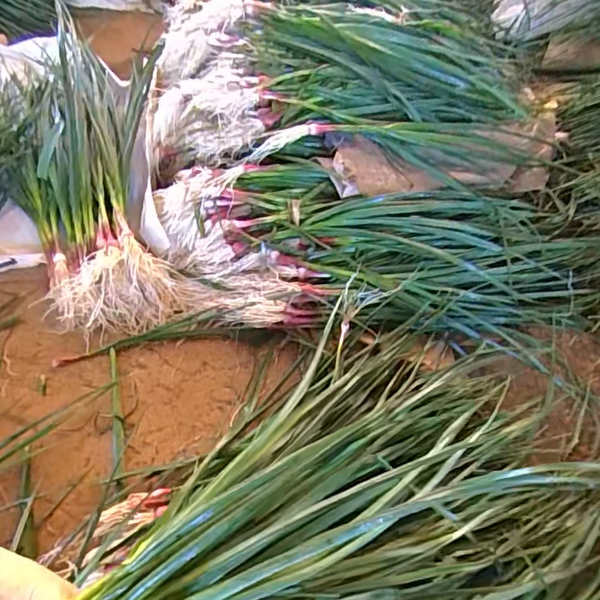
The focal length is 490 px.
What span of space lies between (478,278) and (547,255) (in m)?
0.12

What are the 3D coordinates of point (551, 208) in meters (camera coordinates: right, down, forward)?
(0.407, -0.148, 0.798)

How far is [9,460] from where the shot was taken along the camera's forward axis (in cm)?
54.5

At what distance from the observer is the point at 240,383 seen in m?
0.63

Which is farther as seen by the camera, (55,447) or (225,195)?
(225,195)

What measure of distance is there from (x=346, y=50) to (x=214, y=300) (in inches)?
16.66

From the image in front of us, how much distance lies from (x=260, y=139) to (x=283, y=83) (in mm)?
89

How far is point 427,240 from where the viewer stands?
68.1 centimetres

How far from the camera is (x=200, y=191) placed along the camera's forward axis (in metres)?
0.69

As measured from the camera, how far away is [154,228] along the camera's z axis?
69.8 centimetres

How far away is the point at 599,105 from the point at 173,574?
98.7 cm

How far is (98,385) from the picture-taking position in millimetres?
620

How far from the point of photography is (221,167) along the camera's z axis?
725 mm

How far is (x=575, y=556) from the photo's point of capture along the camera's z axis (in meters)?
0.48

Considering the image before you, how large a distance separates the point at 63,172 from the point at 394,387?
22.87 inches

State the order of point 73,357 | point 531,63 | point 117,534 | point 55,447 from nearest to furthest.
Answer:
point 117,534 → point 55,447 → point 73,357 → point 531,63

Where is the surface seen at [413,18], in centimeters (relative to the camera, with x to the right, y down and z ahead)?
(18.7, -46.5, 81.6)

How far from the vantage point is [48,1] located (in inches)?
43.02

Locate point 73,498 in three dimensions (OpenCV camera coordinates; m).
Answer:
(-0.244, 0.214, 0.531)

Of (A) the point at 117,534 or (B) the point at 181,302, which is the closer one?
(A) the point at 117,534

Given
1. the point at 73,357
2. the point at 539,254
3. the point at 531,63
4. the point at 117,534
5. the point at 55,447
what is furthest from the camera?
the point at 531,63

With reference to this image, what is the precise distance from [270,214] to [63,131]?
379 mm
